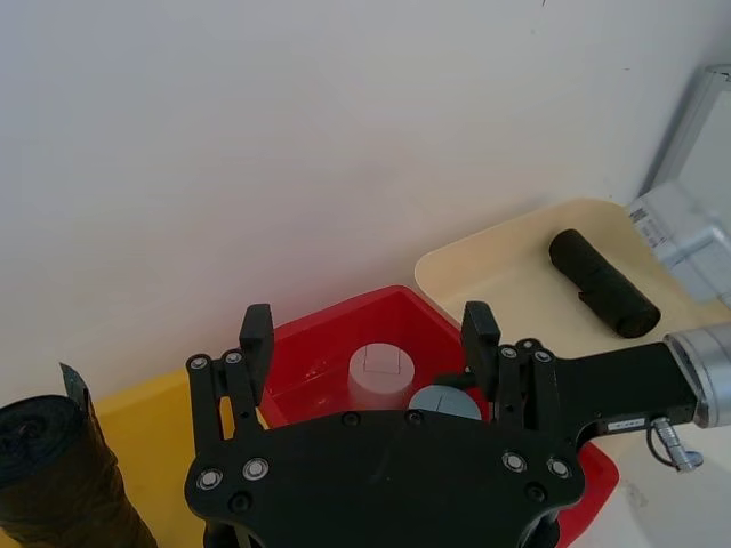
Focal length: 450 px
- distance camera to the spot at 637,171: 29.7 in.
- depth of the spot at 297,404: 16.1 in.
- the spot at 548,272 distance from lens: 23.5 in.
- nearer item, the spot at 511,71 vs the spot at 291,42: The spot at 291,42.
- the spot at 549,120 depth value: 21.7 in.
